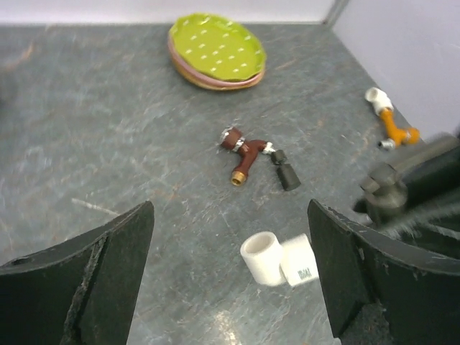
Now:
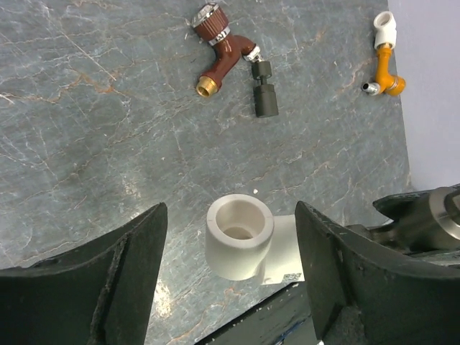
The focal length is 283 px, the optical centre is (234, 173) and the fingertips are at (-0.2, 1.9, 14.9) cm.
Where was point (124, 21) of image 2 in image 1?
[177, 154]
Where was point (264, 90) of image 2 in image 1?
[283, 168]
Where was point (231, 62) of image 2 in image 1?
[251, 158]
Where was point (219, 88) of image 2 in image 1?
[247, 177]
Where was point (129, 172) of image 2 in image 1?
[194, 248]
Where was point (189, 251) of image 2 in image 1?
[253, 308]
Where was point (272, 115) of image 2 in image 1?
[296, 185]
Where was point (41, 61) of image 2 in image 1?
[133, 189]
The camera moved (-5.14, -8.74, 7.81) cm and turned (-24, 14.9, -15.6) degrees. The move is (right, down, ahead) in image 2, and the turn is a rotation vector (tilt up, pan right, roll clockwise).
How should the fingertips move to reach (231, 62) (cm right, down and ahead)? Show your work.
Match in image 1: (251, 158)
Lens distortion: small
Without the rotation = (251, 158) rotated by (24, -14.9, 15.6) degrees = (196, 23)
Parallax in y = 23 - 62 = -39 px
Pixels from centre = 23 - 173 = -150 px
Depth = (focal length × move down - pixels from centre × move ahead) / parallax = (283 × (-8.74) - (-150) × 7.81) / (-39) = (-2473.42 - (-1171.5)) / (-39) = -1301.92 / (-39) = 33.4 cm
Right of the camera = (x - centre x) × depth / focal length = (231 - 234) × 33.4 / 283 = -0.4 cm
Down from the camera = (y - centre y) × depth / focal length = (62 - 173) × 33.4 / 283 = -13.1 cm
From the fingertips = (right, down, depth) - fingertips = (-0.4, -13.1, 33.4) - (-0.2, 1.9, 14.9) = (-0.2, -15.0, 18.5) cm
Between the fingers? no
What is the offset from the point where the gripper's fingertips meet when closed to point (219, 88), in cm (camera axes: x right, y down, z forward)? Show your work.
Match in image 1: (247, 177)
Lens distortion: small
Without the rotation = (247, 177) rotated by (24, -14.9, 15.6) degrees = (186, 44)
Parallax in y = 44 - 88 = -44 px
Pixels from centre = 44 - 173 = -129 px
Depth = (focal length × move down - pixels from centre × move ahead) / parallax = (283 × (-8.74) - (-129) × 7.81) / (-44) = (-2473.42 - (-1007.49)) / (-44) = -1465.93 / (-44) = 33.3 cm
Right of the camera = (x - centre x) × depth / focal length = (219 - 234) × 33.3 / 283 = -1.8 cm
Down from the camera = (y - centre y) × depth / focal length = (88 - 173) × 33.3 / 283 = -10.0 cm
From the fingertips = (right, down, depth) - fingertips = (-1.8, -10.0, 33.3) - (-0.2, 1.9, 14.9) = (-1.6, -11.9, 18.4) cm
Between the fingers? no
